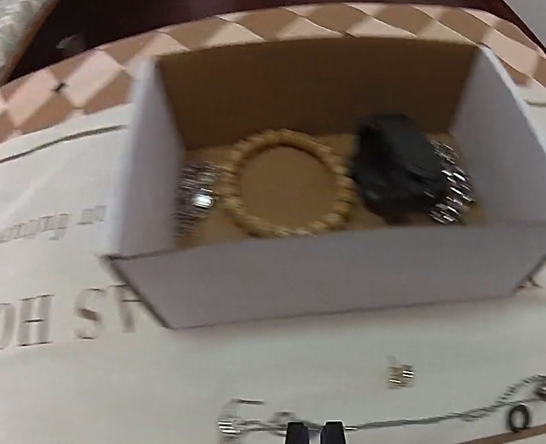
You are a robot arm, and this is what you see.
(1) Between the surface at (440, 277) and the surface at (49, 316), which is further from where the shot was taken?
Solution: The surface at (49, 316)
(2) Compute the depth of the surface at (405, 177) in camera coordinates.
Solution: Approx. 17.2 centimeters
(3) Which of these is closer to the viewer: the surface at (482, 429) or the surface at (56, 96)?
Solution: The surface at (482, 429)
(4) How far is the surface at (405, 177) away from the surface at (482, 429)?
Solution: Approx. 11.8 centimeters
(5) Tell me the distance from the viewpoint to the surface at (101, 297).
Solution: Approx. 20.8 centimeters
